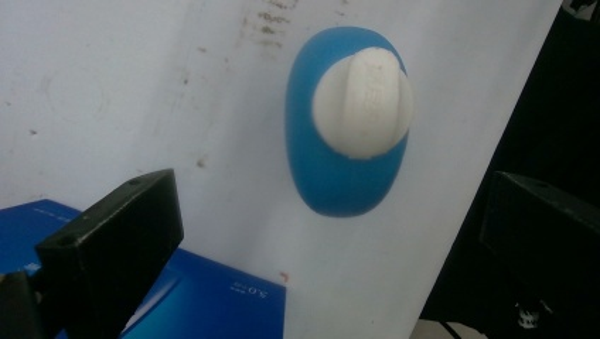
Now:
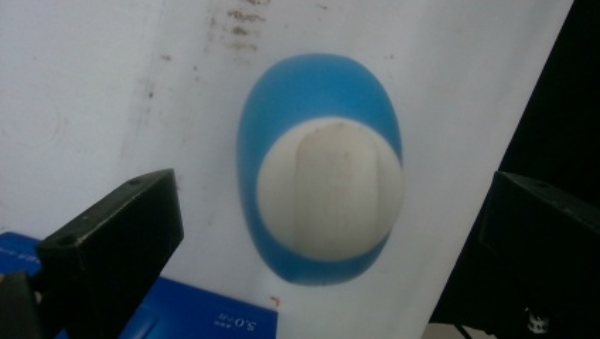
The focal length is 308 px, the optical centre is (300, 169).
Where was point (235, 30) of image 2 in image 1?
[264, 29]
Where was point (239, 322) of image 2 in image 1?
[252, 290]
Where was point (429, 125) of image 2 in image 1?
[429, 119]
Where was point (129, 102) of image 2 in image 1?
[166, 87]
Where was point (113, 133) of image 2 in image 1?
[149, 113]
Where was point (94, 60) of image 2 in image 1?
[139, 48]
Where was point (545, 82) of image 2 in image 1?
[533, 93]
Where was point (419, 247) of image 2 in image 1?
[418, 232]
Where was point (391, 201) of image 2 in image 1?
[406, 109]
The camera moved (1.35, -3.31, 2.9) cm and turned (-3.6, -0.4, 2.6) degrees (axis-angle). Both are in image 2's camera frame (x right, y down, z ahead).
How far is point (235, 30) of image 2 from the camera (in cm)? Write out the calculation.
Match in image 1: (264, 29)
Lens distortion: small
With the camera's turn undone = (264, 29) rotated by (3.6, 0.4, -2.6) degrees = (258, 7)
Parallax in x = 258 - 235 = 23 px
Pixels from centre = 258 - 300 = -42 px
Depth = (focal length * move right - pixels from centre * move ahead) / parallax = (308 * 1.35 - (-42) * 2.9) / 23 = (415.8 - (-121.8)) / 23 = 537.6 / 23 = 23.4 cm
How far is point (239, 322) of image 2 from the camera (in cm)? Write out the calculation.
Match in image 1: (252, 290)
Lens distortion: small
With the camera's turn undone = (252, 290) rotated by (3.6, 0.4, -2.6) degrees = (260, 270)
Parallax in y = 270 - 322 = -52 px
Pixels from centre = 270 - 169 = 101 px
Depth = (focal length * move down - pixels from centre * move ahead) / parallax = (308 * (-3.31) - 101 * 2.9) / (-52) = (-1019.48 - 292.9) / (-52) = -1312.38 / (-52) = 25.2 cm
